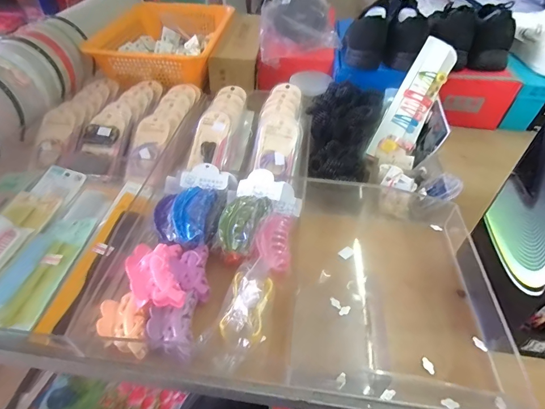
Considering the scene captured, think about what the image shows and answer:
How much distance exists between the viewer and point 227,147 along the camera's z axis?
59.8 centimetres

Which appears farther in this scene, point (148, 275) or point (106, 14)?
point (106, 14)

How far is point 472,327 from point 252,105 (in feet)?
1.940

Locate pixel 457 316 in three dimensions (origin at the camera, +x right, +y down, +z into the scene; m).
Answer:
(0.244, 0.147, 0.433)

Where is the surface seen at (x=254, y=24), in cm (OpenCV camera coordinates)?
(-4.9, -47.8, 89.9)

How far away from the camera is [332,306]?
42.6cm

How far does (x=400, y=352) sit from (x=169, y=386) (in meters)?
0.267

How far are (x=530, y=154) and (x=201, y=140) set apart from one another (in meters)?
0.467

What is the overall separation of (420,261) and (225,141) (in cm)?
37.7

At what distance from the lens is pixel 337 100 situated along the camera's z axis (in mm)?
635

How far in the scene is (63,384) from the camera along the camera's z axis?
2.770 ft

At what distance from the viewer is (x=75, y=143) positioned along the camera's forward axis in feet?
2.022

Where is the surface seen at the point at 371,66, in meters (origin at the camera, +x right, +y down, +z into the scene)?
(0.210, -0.292, 0.718)

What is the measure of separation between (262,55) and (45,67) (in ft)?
1.505

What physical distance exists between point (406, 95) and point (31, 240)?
0.703 m

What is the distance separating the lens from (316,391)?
347 mm

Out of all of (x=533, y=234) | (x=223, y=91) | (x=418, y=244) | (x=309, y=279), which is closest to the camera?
(x=533, y=234)

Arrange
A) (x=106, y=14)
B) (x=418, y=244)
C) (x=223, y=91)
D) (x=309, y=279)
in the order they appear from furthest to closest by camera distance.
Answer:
1. (x=106, y=14)
2. (x=223, y=91)
3. (x=418, y=244)
4. (x=309, y=279)

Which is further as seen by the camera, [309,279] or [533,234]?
[309,279]

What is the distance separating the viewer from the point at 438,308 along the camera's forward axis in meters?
0.447

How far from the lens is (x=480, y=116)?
0.752 meters

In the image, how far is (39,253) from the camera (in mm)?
433

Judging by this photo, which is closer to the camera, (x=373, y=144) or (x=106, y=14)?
(x=373, y=144)
